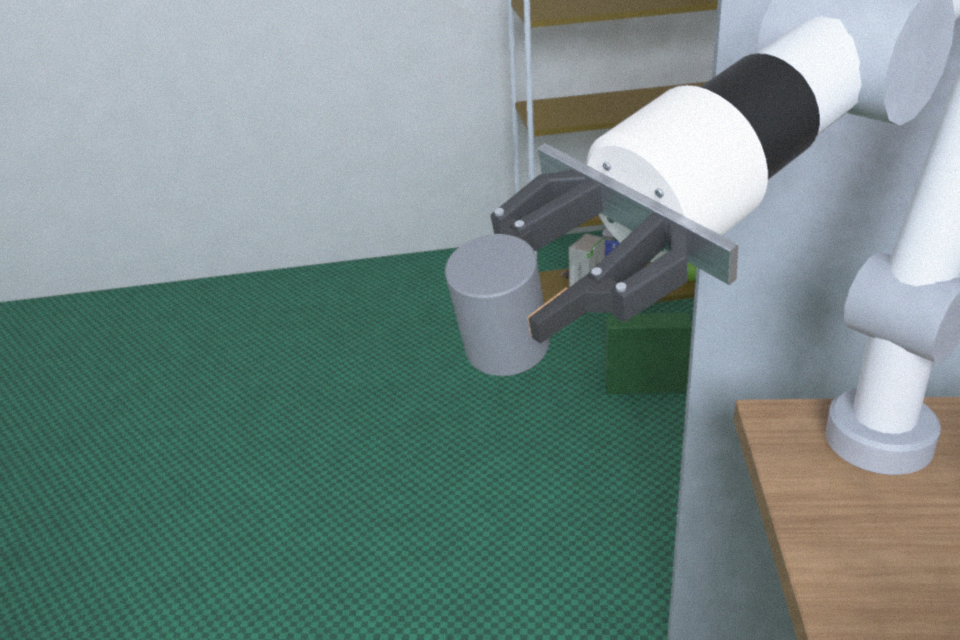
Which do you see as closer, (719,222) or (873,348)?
(719,222)

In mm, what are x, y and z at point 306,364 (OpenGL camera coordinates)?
(-481, -123, -2500)

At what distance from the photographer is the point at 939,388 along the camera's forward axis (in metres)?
1.14

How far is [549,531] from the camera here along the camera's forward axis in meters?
1.92

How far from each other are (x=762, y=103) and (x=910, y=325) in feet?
1.24

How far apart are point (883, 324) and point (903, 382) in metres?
0.06

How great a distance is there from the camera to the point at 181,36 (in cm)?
256.2

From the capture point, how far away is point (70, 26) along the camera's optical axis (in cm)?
250.6

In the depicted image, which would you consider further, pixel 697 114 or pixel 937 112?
pixel 937 112

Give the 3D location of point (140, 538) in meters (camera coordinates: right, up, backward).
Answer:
(-0.741, -0.477, -1.969)

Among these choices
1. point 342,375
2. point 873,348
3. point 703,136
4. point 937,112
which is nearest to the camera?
point 703,136

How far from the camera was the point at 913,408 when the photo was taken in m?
0.80

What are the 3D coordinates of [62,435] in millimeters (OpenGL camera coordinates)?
(-1062, -294, -2294)

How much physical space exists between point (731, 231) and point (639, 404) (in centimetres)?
127.0

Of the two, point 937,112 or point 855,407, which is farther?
point 937,112

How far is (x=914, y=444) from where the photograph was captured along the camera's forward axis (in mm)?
798

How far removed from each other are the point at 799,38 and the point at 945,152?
31.1 cm

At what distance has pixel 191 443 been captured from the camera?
7.337 feet

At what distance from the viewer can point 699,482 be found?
48.93 inches

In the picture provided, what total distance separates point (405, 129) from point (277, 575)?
147.4 centimetres

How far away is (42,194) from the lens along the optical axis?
2.74 m

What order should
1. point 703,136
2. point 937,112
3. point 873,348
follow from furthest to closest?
point 937,112 > point 873,348 > point 703,136

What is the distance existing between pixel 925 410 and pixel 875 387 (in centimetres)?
7.7
